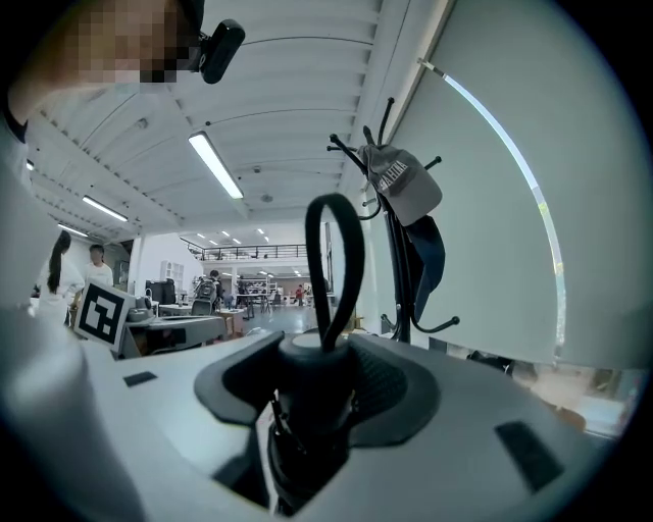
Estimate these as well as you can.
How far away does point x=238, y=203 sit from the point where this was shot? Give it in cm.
258.6 centimeters
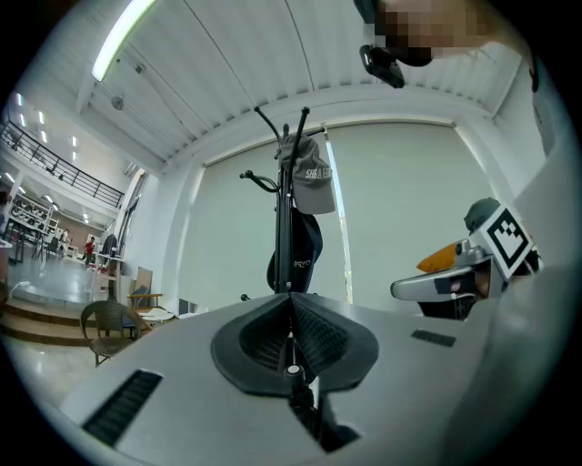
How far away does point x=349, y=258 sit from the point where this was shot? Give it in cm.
86.3 centimeters
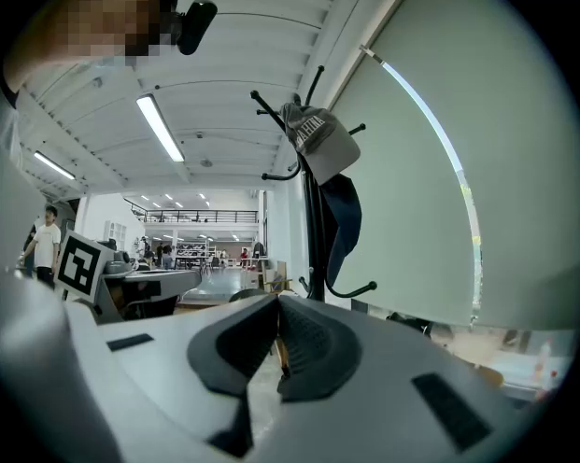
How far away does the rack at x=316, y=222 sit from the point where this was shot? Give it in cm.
32.7 centimeters
